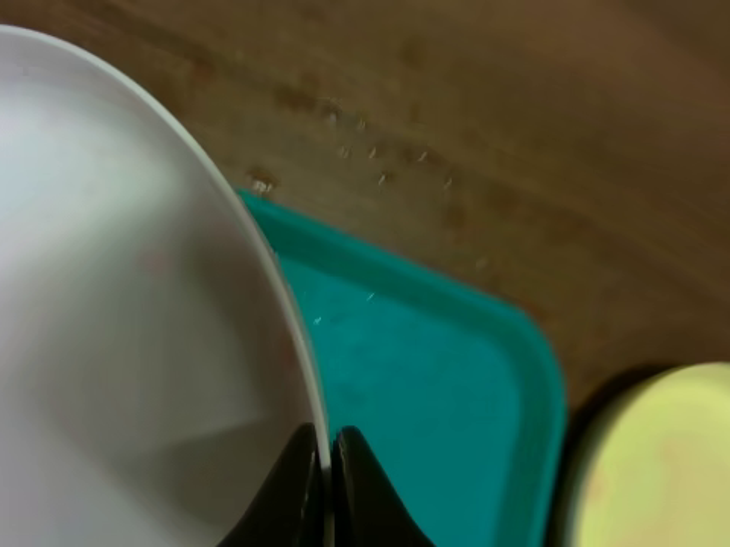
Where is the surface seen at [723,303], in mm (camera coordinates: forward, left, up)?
(296, -203, -17)

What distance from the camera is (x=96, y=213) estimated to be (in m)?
0.105

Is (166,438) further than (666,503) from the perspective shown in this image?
No

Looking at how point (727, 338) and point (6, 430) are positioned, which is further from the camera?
point (727, 338)

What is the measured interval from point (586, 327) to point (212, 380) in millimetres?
214

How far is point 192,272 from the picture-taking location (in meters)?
0.103

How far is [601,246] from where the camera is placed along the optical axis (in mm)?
271

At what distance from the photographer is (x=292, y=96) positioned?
0.220 meters

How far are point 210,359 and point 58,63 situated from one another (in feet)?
0.251

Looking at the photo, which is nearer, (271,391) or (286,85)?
(271,391)

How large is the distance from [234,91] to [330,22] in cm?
6.0

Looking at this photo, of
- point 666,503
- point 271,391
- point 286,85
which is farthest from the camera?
point 666,503

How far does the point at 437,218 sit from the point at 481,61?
0.089 meters

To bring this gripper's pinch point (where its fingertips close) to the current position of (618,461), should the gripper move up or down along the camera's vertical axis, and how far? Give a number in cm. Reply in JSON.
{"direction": "down", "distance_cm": 5.6}

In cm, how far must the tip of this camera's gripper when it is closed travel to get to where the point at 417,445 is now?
13.3

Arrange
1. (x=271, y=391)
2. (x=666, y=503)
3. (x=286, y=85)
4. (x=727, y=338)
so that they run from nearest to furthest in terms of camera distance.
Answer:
1. (x=271, y=391)
2. (x=286, y=85)
3. (x=666, y=503)
4. (x=727, y=338)

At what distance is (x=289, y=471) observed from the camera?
2.83 inches

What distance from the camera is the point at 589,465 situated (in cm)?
23.8

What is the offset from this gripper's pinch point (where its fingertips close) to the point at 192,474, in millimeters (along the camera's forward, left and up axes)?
(9, 29, -9)

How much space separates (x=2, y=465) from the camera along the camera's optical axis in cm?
11.1

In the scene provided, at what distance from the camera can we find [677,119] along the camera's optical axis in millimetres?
303

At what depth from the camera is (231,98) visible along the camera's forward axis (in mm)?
210

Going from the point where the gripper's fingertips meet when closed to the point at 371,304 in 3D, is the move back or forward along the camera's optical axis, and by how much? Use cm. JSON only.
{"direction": "forward", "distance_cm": 12.3}

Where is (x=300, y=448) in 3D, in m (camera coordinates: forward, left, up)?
(0.080, 0.011, -0.029)

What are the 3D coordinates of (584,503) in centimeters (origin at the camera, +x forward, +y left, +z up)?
(23.4, -10.0, -10.6)

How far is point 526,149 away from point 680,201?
0.105 m

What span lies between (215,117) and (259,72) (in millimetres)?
30
